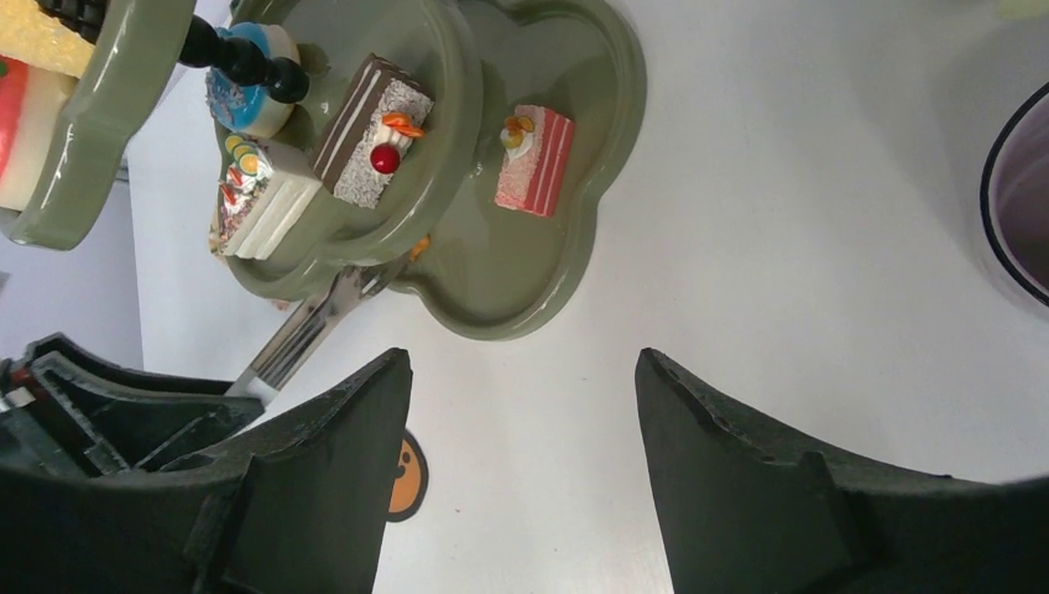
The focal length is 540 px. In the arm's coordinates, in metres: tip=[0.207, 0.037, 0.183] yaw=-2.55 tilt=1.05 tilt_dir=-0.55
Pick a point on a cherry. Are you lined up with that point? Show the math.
Cherry: at (384, 154)
Going straight down, the gripper lands at: (719, 332)
Offset right in the picture ≈ -0.101 m
Offset up in the picture ≈ 0.082 m
Picture right, in the arm's axes = (cos(yaw), sin(yaw)) = (cos(-2.55), sin(-2.55)) = (-0.830, -0.558)
Picture up, in the arm's axes = (-sin(yaw), cos(yaw)) = (0.558, -0.830)
Move = offset right × picture right + offset up × picture up = -0.101 × (-0.830, -0.558) + 0.082 × (0.558, -0.830) = (0.130, -0.012) m
New position = tip + move = (0.207, 0.037) + (0.130, -0.012) = (0.337, 0.025) m
Distance to move = √(0.130² + (-0.012)²) = 0.131 m
Lined up (within 0.02 m)? 0.131 ≥ 0.02, so no
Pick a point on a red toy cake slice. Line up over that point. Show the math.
Red toy cake slice: at (537, 133)
Going straight down, the gripper lands at: (719, 332)
Offset right in the picture ≈ -0.101 m
Offset up in the picture ≈ 0.123 m
Picture right, in the arm's axes = (cos(yaw), sin(yaw)) = (cos(-2.55), sin(-2.55)) = (-0.830, -0.558)
Picture up, in the arm's axes = (-sin(yaw), cos(yaw)) = (0.558, -0.830)
Move = offset right × picture right + offset up × picture up = -0.101 × (-0.830, -0.558) + 0.123 × (0.558, -0.830) = (0.152, -0.046) m
New position = tip + move = (0.207, 0.037) + (0.152, -0.046) = (0.359, -0.009) m
Distance to move = √(0.152² + (-0.046)²) = 0.159 m
Lined up to begin with (within 0.02 m)? 0.159 ≥ 0.02, so no
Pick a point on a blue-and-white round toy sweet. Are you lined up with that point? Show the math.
Blue-and-white round toy sweet: at (245, 110)
Going straight down, the gripper lands at: (719, 332)
Offset right in the picture ≈ -0.224 m
Offset up in the picture ≈ 0.129 m
Picture right, in the arm's axes = (cos(yaw), sin(yaw)) = (cos(-2.55), sin(-2.55)) = (-0.830, -0.558)
Picture up, in the arm's axes = (-sin(yaw), cos(yaw)) = (0.558, -0.830)
Move = offset right × picture right + offset up × picture up = -0.224 × (-0.830, -0.558) + 0.129 × (0.558, -0.830) = (0.258, 0.018) m
New position = tip + move = (0.207, 0.037) + (0.258, 0.018) = (0.465, 0.055) m
Distance to move = √(0.258² + 0.018²) = 0.259 m
Lined up (within 0.02 m)? 0.259 ≥ 0.02, so no
